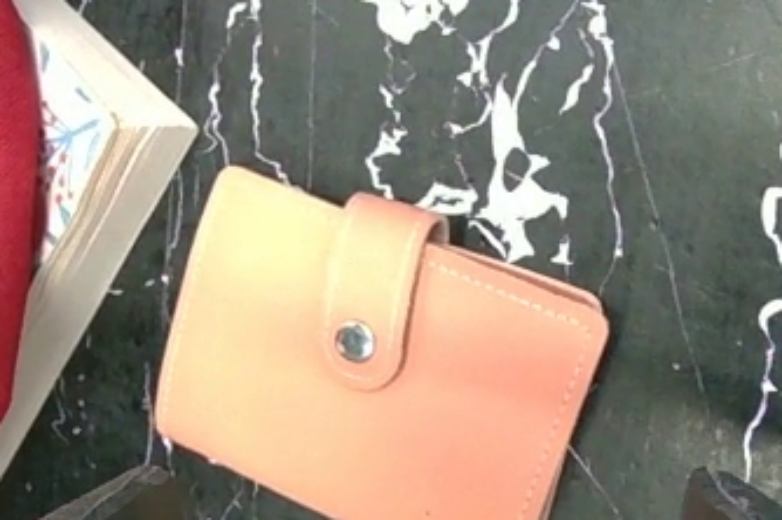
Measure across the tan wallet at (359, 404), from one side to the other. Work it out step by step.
Actual size: about 7.8 cm
Opposite edges: (314, 508), (442, 216)
Size in the image = sqrt((442 - 314)^2 + (508 - 216)^2) = 319 px
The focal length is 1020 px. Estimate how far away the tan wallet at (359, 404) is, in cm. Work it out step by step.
Distance = focal length * actual size / size in the image = 1020 * 7.8 / 319 = 24.9 cm
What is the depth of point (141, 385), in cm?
28.9
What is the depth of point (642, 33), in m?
0.219
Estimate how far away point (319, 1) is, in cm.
24.5
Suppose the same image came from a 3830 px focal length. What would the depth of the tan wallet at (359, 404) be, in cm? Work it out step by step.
Distance = focal length * actual size / size in the image = 3830 * 7.8 / 319 = 93.6 cm
